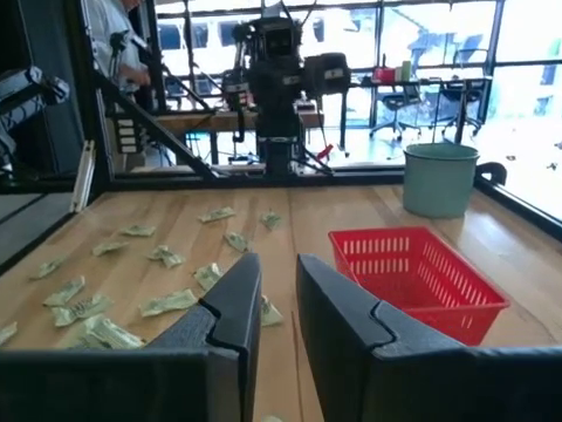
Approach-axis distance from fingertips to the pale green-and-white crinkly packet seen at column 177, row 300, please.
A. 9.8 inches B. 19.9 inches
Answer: A
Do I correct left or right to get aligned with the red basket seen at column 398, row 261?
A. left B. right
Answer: B
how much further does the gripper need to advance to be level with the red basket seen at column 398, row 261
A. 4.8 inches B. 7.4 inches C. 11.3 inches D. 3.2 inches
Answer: C
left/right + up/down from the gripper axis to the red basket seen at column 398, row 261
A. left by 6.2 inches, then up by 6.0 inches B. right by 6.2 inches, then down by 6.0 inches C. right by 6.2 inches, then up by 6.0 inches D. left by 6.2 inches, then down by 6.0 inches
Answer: B
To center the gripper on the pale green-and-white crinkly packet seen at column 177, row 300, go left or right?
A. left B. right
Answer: A
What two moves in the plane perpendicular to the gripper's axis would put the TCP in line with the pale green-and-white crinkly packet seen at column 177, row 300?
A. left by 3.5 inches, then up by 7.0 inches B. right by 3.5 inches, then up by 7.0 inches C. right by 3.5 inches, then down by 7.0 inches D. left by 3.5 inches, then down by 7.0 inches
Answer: D
